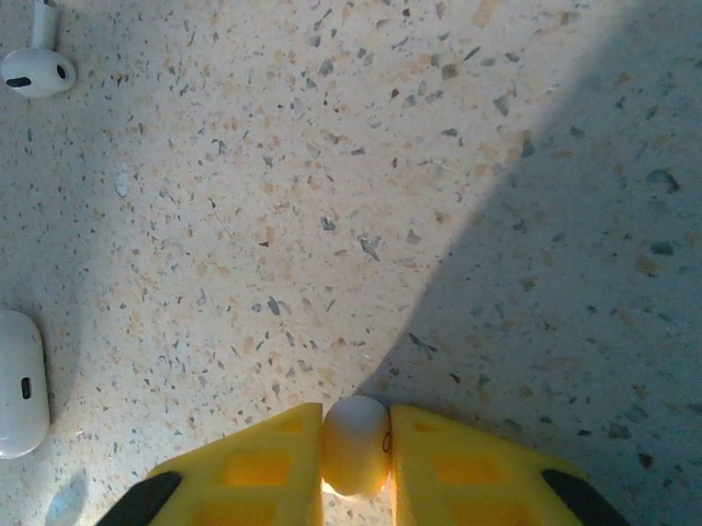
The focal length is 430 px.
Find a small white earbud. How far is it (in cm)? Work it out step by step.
Location: (355, 437)
Edge pixels: (355, 396), (355, 495)
Span in pixels = 495 - 396 = 99 px
Real span ≈ 1.9 cm
Distance = focal length * real span / span in pixels = 430 * 1.9 / 99 = 8.3 cm
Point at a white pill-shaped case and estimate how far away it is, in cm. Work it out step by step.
Location: (20, 380)
Edge pixels: (25, 315), (25, 454)
Span in pixels = 454 - 315 = 139 px
Real span ≈ 5.6 cm
Distance = focal length * real span / span in pixels = 430 * 5.6 / 139 = 17.3 cm
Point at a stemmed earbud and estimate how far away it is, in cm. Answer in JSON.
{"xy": [38, 68], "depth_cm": 14.1}
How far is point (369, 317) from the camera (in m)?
0.096
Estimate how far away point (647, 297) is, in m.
0.069
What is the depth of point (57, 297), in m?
0.167
